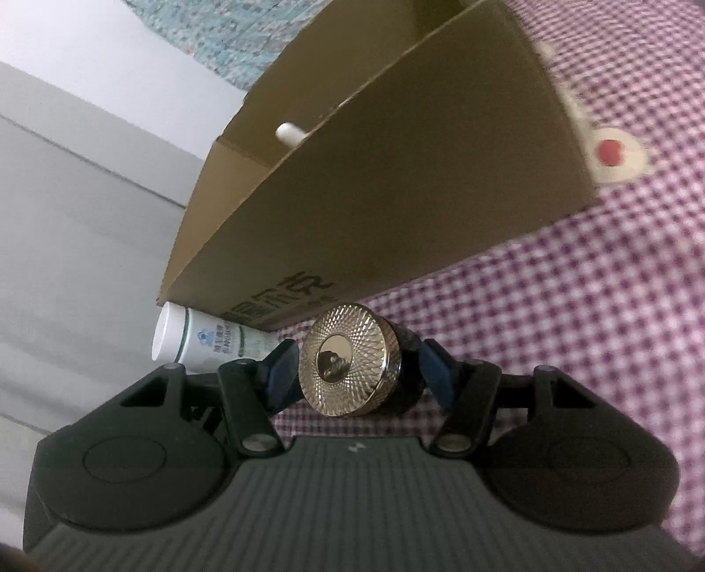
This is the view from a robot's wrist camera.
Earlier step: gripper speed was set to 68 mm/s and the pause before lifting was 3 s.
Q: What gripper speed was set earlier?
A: The gripper speed was set to 68 mm/s.
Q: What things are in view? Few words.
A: Cardboard box, gold-lidded jar, white bottle, checked cloth, gripper
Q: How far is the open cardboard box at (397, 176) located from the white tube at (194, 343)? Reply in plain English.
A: I'd say 212 mm.
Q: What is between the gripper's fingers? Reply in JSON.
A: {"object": "round jar with a shiny gold textured lid"}
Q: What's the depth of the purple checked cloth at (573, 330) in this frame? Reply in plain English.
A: It's 148 mm away.
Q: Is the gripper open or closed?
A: Open, around an object
